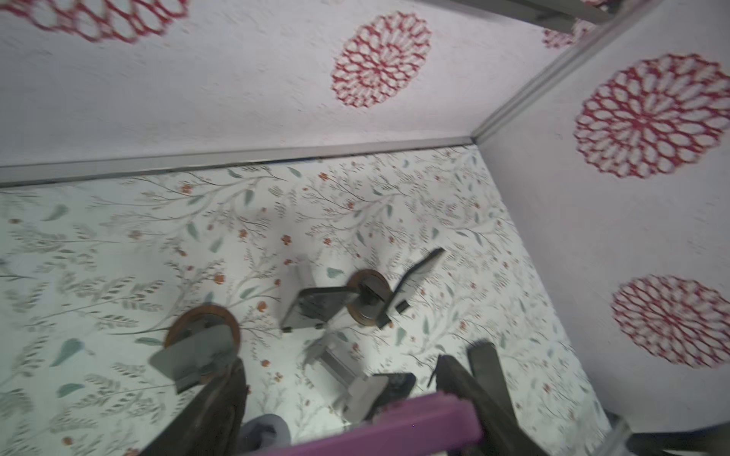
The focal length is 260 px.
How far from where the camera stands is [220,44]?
1.008 ft

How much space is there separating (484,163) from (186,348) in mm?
776

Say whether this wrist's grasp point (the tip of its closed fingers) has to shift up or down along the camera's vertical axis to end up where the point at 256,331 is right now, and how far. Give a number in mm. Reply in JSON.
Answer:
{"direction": "down", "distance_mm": 95}

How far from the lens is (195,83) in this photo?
341 mm

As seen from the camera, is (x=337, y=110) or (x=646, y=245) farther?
(x=646, y=245)

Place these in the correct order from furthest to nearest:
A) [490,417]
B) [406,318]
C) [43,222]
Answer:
[406,318], [43,222], [490,417]

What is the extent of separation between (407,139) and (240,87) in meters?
0.423

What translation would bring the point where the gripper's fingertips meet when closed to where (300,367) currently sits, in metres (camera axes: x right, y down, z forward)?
(-0.064, 0.148, 0.290)

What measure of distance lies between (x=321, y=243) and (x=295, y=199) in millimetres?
90

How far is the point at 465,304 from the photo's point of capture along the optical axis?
53.3cm

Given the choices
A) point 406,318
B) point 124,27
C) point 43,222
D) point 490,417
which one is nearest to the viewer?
point 490,417

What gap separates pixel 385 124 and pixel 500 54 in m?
0.245

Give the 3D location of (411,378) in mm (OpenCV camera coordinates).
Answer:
(74, 156, 278)

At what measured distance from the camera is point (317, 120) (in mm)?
492

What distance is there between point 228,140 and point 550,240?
2.623 feet

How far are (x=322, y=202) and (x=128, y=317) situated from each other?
323 millimetres

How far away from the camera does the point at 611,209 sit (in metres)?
0.555

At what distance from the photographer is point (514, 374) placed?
0.521 meters

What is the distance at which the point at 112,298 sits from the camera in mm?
329

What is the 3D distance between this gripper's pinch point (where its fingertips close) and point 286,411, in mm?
337

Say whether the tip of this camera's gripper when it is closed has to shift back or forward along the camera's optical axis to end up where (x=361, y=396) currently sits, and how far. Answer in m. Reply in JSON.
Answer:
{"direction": "forward", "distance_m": 0.225}

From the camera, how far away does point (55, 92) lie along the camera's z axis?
29.0 cm

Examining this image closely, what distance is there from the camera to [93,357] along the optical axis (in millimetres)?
305

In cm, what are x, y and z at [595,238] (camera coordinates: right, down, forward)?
(58.3, 2.6, 58.8)

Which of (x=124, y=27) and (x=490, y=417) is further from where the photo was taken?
(x=124, y=27)

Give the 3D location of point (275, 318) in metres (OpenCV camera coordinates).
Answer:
(-0.105, 0.133, 0.392)

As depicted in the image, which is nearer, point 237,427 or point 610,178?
point 237,427
